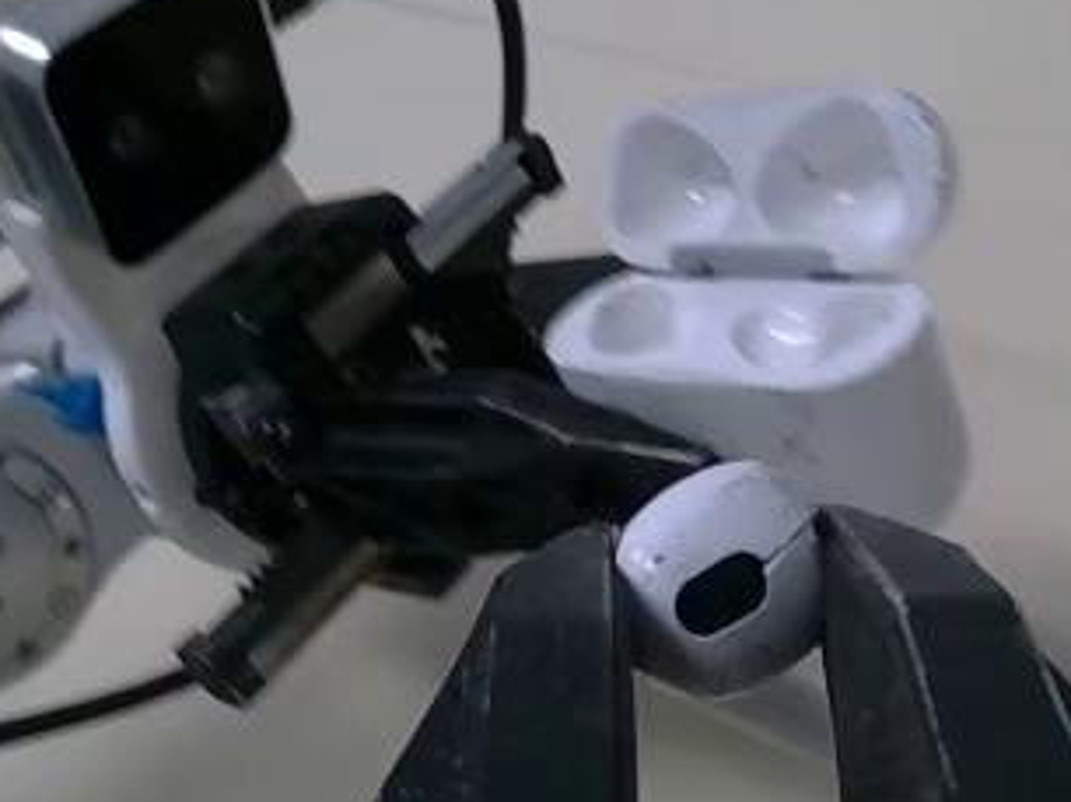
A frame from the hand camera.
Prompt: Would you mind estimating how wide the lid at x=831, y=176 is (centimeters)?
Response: About 2.1cm

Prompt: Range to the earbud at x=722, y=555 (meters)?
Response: About 0.098m

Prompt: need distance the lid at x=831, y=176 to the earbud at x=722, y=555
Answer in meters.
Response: About 0.065m

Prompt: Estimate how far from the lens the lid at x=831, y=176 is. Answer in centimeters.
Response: About 14.9cm

